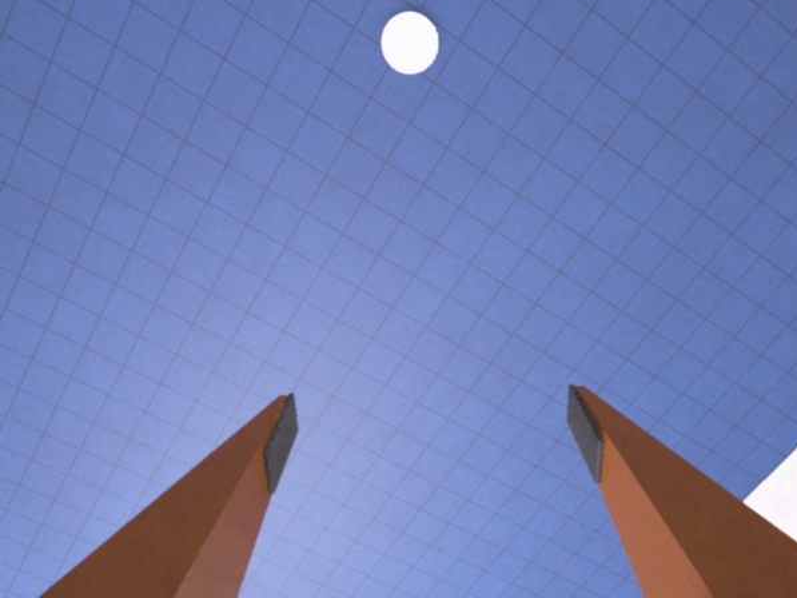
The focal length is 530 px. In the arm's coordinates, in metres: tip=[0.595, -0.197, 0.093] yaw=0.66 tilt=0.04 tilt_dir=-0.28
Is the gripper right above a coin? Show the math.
Coin: pixel (410, 42)
Spot straight below the gripper: (422, 276)
Error right in the picture ≈ -0.001 m
Error up in the picture ≈ 0.090 m
Picture right, in the arm's axes = (cos(yaw), sin(yaw)) = (cos(0.66), sin(0.66)) = (0.790, 0.613)
Picture up, in the arm's axes = (-sin(yaw), cos(yaw)) = (-0.613, 0.790)
Move = error right × picture right + error up × picture up = -0.001 × (0.790, 0.613) + 0.090 × (-0.613, 0.790) = (-0.056, 0.070) m
New position = tip + move = (0.595, -0.197) + (-0.056, 0.070) = (0.539, -0.127) m
Length of the move = √((-0.056)² + 0.070²) = 0.090 m
Lined up (within 0.02 m)? 0.090 ≥ 0.02, so no
